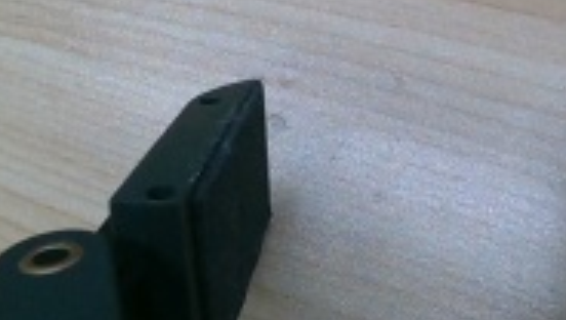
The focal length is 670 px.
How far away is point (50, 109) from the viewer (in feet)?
0.414

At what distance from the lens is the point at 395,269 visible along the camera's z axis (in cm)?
10.6

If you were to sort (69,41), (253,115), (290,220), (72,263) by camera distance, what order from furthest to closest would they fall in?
(69,41)
(290,220)
(253,115)
(72,263)

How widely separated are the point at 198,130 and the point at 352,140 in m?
0.040

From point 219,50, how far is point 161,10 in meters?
0.015

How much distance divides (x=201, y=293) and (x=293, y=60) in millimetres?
63

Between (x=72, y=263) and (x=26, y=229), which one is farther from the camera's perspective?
(x=26, y=229)

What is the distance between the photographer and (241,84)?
0.095m

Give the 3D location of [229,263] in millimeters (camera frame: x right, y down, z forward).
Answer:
(-6, 12, 79)

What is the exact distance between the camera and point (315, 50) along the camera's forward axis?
0.410 ft

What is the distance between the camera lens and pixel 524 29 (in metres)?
0.121

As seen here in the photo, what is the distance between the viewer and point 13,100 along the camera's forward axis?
0.128m

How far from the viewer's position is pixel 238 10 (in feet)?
0.430

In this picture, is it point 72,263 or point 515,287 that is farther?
point 515,287

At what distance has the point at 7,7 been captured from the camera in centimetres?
13.8

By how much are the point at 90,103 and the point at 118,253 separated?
0.203 ft

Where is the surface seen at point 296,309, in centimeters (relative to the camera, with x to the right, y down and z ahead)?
(0.3, 2.3, 10.6)

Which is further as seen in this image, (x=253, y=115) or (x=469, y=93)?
(x=469, y=93)

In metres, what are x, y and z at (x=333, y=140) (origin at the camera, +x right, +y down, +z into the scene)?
(0.009, -0.004, 0.117)

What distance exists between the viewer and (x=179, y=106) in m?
0.123

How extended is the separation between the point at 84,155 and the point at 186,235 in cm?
5.8

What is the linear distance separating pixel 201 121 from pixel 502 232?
5.3 centimetres

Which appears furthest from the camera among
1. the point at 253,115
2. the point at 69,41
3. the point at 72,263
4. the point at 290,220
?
the point at 69,41
